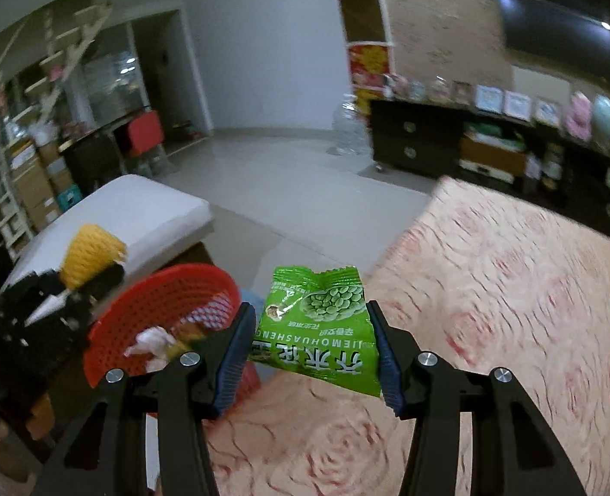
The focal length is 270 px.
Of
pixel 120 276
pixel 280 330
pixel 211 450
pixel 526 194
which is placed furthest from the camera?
pixel 526 194

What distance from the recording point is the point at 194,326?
0.33 m

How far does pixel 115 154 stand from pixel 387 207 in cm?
215.1

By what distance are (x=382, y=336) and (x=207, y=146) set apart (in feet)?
10.76

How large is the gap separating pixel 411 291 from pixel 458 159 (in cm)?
114.6

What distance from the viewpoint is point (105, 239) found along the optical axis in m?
0.15

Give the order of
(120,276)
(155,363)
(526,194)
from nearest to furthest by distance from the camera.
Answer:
1. (120,276)
2. (155,363)
3. (526,194)

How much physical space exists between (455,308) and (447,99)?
3.993 feet

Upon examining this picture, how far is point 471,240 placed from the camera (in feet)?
1.17

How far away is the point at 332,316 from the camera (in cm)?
10.6

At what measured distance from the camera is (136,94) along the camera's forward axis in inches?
98.39

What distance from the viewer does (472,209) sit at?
16.41 inches

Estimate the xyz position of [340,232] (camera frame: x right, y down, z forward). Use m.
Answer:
(0.148, -0.065, 1.104)

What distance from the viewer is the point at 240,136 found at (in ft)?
9.43

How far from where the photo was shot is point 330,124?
2067mm

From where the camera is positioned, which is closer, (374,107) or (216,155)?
(374,107)

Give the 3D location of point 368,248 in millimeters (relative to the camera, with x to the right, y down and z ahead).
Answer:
(243, 0, 998)

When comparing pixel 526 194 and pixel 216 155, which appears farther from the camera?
pixel 216 155

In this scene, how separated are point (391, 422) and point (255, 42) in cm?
284.6

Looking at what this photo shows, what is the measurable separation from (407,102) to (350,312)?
4.387 ft

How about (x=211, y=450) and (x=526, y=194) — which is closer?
(x=211, y=450)

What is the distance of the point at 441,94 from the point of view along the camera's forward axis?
40.62 inches

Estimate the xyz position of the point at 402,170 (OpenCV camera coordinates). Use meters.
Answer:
(0.582, -0.463, 1.468)
